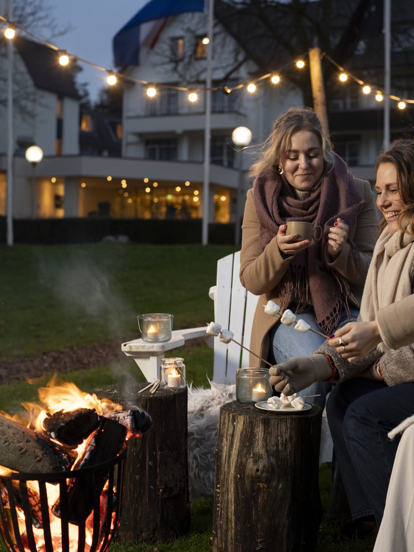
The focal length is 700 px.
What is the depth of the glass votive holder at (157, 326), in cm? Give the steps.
Endpoints: (138, 325), (172, 325)
Physical size ≈ 16.3 cm
Size in the image = 172 − 138 = 34 px
Depth = focal length × physical size / size in the image = 700 × 16.3 / 34 = 335.6 cm
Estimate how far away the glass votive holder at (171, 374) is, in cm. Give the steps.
Endpoints: (173, 357), (173, 387)
Physical size ≈ 12.8 cm
Size in the image = 387 − 357 = 30 px
Depth = focal length × physical size / size in the image = 700 × 12.8 / 30 = 298.7 cm
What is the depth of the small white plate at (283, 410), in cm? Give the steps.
Endpoints: (254, 404), (311, 408)
Physical size ≈ 21.2 cm
Size in the image = √((311 − 254)² + (408 − 404)²) = 57 px
Depth = focal length × physical size / size in the image = 700 × 21.2 / 57 = 260.4 cm
